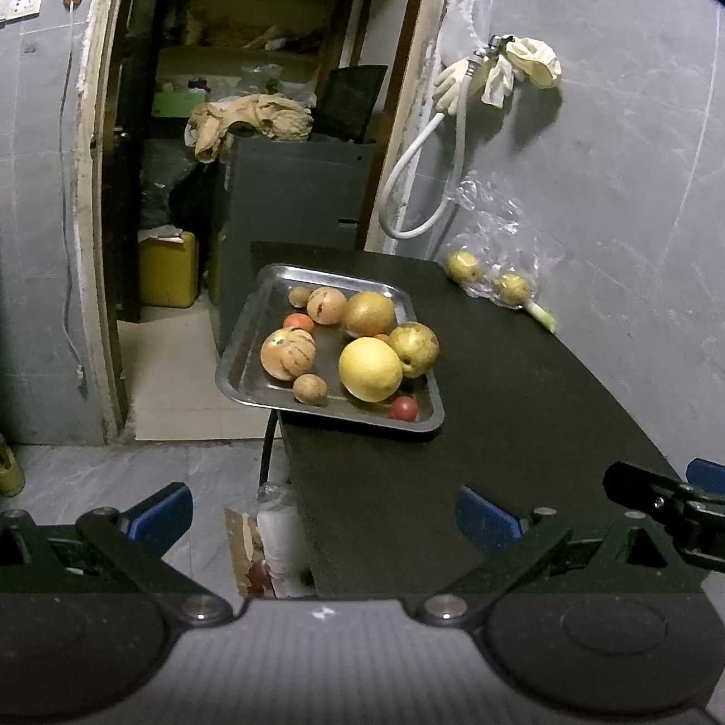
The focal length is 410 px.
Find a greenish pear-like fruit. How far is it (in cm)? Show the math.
Pixel: (414, 349)
Opposite edges: (404, 324), (427, 371)
Apparent span = sqrt((427 - 404)**2 + (371 - 324)**2) = 52 px
True span ~ 5.0 cm
Distance = focal length * true span / apparent span = 410 * 5.0 / 52 = 39.4 cm
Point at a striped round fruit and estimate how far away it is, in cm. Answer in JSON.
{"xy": [288, 353], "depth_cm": 35.7}
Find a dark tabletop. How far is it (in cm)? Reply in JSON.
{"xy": [517, 424], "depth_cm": 40.0}
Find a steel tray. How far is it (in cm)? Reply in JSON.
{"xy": [247, 357], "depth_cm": 40.2}
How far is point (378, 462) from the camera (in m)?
0.33
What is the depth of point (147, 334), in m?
1.68
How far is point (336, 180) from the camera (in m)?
1.25
